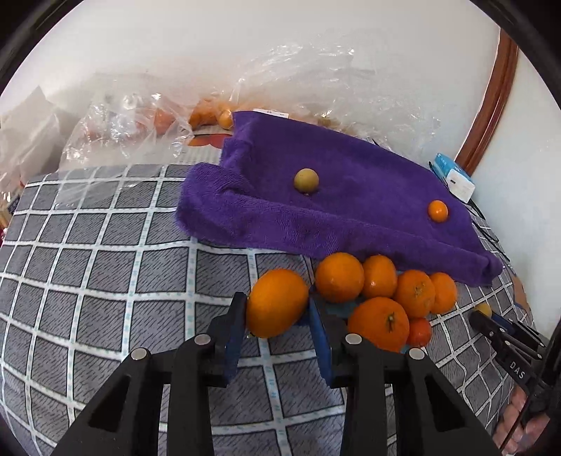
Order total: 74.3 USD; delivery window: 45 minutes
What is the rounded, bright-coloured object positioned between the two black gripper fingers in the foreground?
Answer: It is an orange citrus fruit.
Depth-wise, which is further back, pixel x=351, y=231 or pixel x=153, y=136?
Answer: pixel x=153, y=136
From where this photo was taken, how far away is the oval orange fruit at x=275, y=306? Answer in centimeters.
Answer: 10.4
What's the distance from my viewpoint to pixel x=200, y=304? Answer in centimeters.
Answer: 11.9
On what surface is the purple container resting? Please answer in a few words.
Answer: A dark checked tablecloth
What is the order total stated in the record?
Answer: The order total is 74.3 USD.
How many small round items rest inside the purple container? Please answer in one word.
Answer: Two
